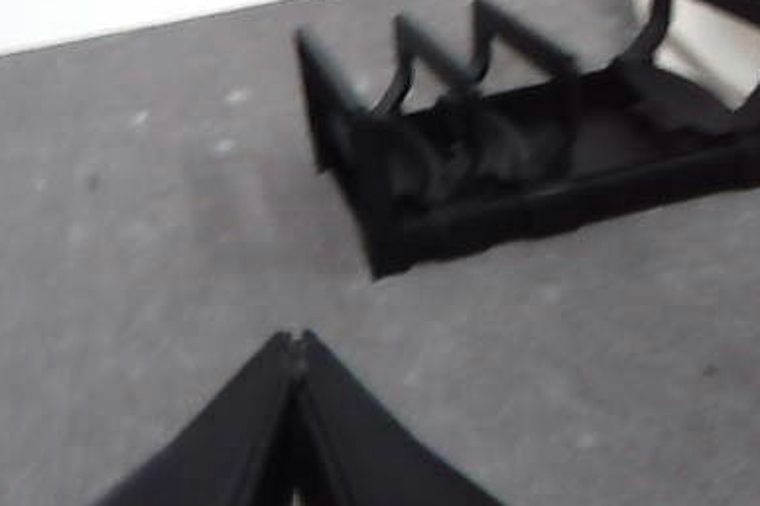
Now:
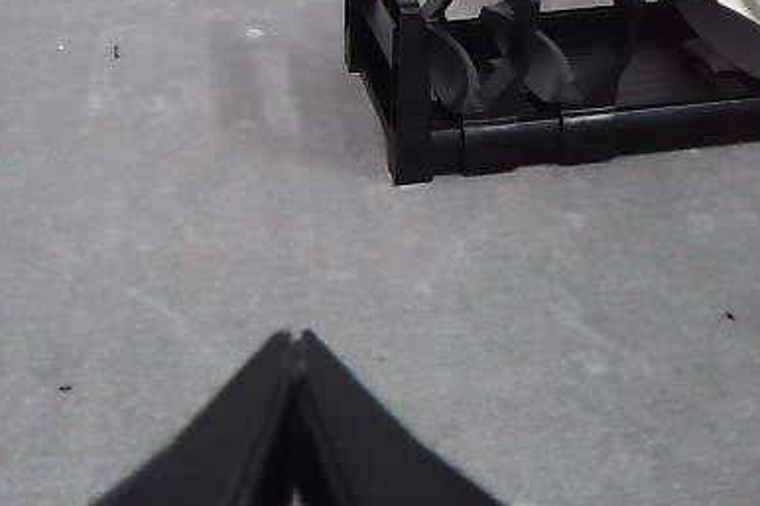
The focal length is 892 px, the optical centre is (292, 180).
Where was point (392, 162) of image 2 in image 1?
[369, 257]
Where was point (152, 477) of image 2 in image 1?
on the gripper
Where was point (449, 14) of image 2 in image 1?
[405, 108]
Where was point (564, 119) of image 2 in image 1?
[523, 196]
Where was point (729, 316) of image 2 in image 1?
[710, 370]
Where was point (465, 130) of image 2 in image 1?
[433, 218]
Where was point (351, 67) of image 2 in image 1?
[319, 169]
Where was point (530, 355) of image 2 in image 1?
[522, 434]
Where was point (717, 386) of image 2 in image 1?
[706, 443]
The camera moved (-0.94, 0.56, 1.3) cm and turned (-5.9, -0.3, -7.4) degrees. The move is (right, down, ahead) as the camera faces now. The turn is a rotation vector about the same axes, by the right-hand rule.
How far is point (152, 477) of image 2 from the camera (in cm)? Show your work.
In image 1: it moves with the camera, so can't triangulate
Estimated depth: about 8.9 cm
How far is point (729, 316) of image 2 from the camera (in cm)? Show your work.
In image 1: (710, 370)
Lens distortion: small
Without the rotation = (710, 370) rotated by (5.9, 0.3, 7.4) degrees = (686, 328)
Parallax in x = 686 - 729 = -43 px
Pixels from centre = 686 - 292 = 394 px
Depth = (focal length * move right - pixels from centre * move ahead) / parallax = (892 * (-0.94) - 394 * 1.3) / (-43) = (-838.48 - 512.2) / (-43) = -1350.68 / (-43) = 31.4 cm
